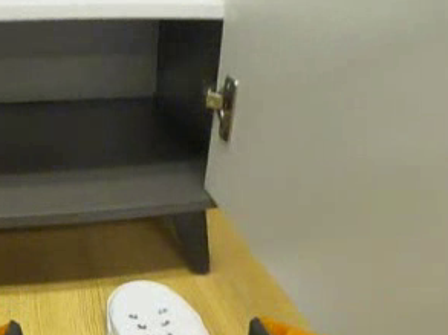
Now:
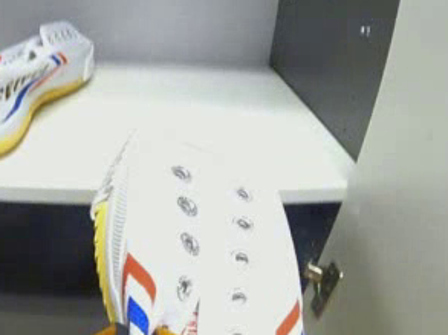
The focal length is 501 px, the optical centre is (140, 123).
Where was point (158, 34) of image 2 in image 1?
out of view
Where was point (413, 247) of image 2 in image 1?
[294, 25]
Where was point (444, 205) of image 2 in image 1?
out of view
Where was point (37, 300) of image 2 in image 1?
out of view
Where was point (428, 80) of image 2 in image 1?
out of view
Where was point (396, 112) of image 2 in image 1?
out of view
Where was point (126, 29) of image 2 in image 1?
out of view
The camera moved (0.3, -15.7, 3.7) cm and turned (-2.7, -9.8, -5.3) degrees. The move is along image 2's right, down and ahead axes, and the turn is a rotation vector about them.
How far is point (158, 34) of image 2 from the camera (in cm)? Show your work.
Match in image 1: out of view, so can't triangulate
Depth by eye ≈ 55.9 cm
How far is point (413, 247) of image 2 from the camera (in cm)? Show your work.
Match in image 1: (294, 25)
Lens distortion: too large to triangulate
Depth by eye ≈ 25.0 cm
